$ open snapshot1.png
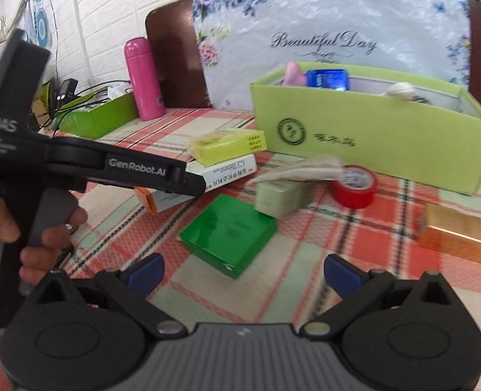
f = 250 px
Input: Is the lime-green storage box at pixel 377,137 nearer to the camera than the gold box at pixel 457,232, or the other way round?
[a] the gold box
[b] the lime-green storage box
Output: [a]
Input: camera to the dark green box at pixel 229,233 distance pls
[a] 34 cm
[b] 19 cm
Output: [b]
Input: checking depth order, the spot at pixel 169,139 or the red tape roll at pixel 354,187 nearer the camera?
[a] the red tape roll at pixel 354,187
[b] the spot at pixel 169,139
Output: [a]
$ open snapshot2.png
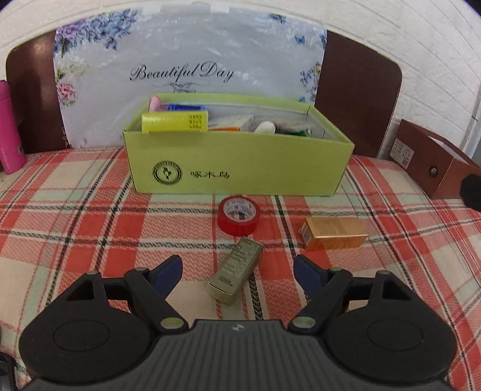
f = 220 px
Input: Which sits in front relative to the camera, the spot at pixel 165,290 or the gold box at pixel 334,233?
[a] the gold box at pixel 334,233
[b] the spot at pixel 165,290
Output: [b]
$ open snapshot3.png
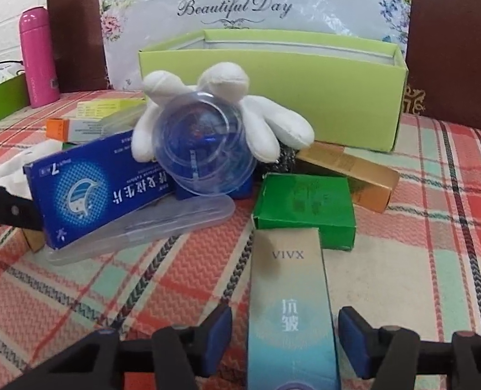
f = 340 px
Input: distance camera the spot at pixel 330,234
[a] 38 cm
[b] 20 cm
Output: [b]
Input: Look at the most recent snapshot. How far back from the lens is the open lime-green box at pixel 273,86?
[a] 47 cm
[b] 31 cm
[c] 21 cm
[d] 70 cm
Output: [b]
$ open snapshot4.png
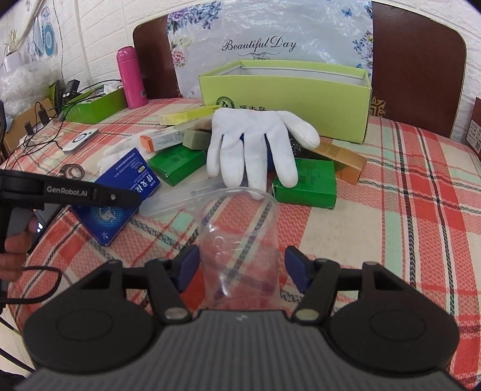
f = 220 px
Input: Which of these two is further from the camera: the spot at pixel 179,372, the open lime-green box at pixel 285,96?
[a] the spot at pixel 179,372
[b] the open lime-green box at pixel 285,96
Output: [b]
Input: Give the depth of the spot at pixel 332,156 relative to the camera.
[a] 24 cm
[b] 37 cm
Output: [a]
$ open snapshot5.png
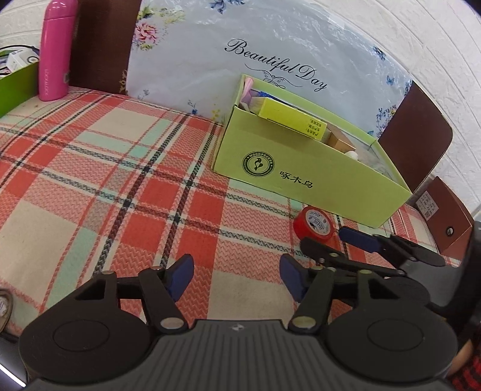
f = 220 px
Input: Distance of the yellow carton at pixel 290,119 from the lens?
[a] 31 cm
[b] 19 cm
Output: [b]
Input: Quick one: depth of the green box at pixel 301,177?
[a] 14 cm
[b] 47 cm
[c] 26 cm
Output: [c]
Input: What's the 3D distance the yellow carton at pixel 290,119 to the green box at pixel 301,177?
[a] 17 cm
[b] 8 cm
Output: [b]
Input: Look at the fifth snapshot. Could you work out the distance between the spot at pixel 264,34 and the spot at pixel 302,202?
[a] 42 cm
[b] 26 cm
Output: [b]
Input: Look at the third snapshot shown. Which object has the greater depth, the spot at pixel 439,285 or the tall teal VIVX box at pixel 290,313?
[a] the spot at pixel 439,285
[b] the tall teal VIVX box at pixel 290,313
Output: [a]
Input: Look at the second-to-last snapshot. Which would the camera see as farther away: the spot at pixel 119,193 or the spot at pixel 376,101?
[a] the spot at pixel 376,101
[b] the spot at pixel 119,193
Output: [a]
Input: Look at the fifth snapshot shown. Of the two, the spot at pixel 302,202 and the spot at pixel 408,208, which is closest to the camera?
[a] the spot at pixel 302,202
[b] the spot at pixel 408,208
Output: [a]
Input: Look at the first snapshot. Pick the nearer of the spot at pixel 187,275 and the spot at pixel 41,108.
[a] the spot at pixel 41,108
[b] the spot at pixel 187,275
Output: [b]
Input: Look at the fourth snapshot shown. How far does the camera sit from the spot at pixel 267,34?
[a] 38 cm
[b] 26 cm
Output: [a]
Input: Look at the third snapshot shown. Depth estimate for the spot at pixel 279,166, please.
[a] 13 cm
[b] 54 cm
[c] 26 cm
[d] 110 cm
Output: [c]
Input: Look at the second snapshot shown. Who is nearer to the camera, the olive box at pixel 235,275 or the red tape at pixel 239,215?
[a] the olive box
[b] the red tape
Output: [a]
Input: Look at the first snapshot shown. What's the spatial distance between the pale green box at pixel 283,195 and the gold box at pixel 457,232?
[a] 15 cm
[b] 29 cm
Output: [a]
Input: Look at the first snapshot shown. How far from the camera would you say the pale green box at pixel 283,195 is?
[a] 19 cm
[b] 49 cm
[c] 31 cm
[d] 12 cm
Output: [a]
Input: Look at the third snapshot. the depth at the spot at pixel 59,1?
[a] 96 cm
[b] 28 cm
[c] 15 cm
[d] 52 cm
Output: [d]
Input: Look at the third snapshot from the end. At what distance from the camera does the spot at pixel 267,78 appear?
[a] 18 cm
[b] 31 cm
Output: [b]
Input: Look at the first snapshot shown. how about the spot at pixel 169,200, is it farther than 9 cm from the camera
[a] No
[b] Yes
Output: [b]
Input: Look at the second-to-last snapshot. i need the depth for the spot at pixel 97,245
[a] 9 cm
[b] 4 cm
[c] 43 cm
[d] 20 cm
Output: [d]
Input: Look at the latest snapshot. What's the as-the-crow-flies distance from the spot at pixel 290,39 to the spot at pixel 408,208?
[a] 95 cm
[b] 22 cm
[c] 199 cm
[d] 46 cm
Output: [d]
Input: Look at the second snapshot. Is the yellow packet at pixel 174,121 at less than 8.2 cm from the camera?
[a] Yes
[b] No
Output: [b]
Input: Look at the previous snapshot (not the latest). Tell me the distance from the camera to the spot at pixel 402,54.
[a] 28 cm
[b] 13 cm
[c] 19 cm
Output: [a]
